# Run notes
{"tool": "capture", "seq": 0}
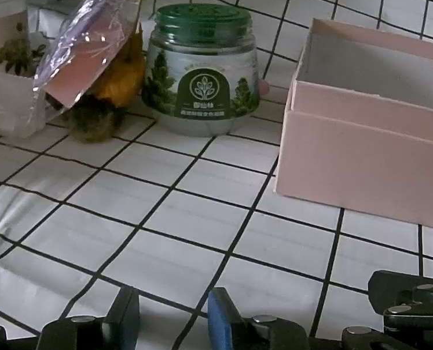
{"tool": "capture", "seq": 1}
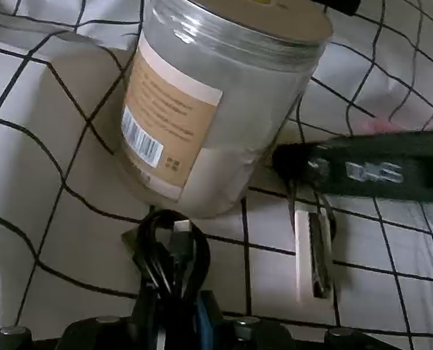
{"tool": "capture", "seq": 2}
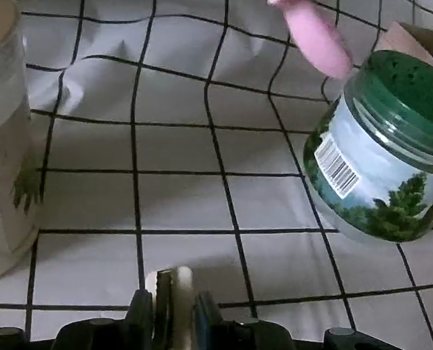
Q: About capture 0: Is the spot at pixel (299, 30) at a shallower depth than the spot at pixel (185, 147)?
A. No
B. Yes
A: A. No
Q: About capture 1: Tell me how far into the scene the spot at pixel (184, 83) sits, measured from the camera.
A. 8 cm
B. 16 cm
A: B. 16 cm
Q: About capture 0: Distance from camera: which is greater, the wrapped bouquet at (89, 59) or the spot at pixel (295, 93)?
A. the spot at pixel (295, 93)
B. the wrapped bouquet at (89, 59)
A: B. the wrapped bouquet at (89, 59)
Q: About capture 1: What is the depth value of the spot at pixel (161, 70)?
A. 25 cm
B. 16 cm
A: B. 16 cm
